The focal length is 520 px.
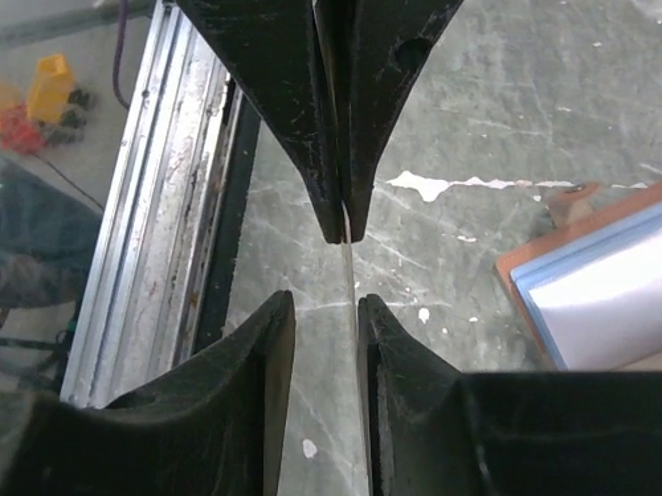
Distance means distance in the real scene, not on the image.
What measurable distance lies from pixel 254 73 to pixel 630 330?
0.25 m

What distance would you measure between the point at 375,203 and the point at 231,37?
26.1cm

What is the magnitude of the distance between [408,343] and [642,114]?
271 mm

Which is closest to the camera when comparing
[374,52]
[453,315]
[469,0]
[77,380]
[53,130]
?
[374,52]

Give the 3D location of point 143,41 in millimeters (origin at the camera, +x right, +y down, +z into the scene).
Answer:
(-180, -199, 501)

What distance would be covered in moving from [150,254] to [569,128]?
0.30 meters

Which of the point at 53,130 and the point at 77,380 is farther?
the point at 53,130

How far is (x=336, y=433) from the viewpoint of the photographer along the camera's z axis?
313 mm

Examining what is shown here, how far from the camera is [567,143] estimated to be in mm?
306

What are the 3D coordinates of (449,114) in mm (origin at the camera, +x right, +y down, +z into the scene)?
(77, -87, 336)

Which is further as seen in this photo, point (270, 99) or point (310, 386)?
point (310, 386)

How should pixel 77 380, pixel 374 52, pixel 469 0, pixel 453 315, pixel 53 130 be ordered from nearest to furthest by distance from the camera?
1. pixel 374 52
2. pixel 453 315
3. pixel 469 0
4. pixel 77 380
5. pixel 53 130

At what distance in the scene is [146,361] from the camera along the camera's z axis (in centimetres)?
36.9

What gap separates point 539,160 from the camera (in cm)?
30.9

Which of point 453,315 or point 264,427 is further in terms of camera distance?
point 453,315

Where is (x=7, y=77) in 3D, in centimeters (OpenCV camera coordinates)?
(-35.7, -18.9, 57.5)

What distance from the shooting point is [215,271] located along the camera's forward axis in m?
0.38

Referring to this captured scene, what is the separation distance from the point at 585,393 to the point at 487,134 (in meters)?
0.31

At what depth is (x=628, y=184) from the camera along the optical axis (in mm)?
289

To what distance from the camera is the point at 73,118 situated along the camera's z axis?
21.39 inches

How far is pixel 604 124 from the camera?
30.1 cm

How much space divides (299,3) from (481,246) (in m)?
0.26

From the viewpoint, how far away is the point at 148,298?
0.38 meters
